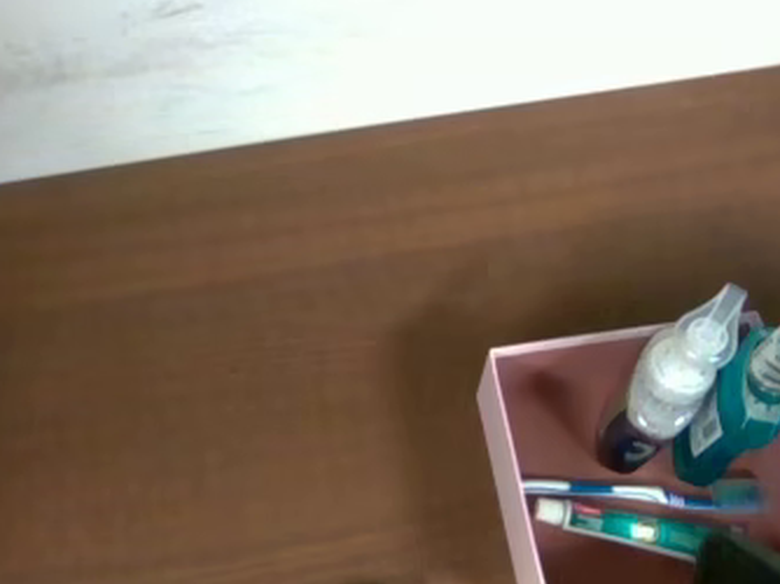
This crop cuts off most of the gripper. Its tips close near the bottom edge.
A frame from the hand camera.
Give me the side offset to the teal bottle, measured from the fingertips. 244 millimeters to the right
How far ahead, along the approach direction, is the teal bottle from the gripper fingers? approx. 314 millimeters
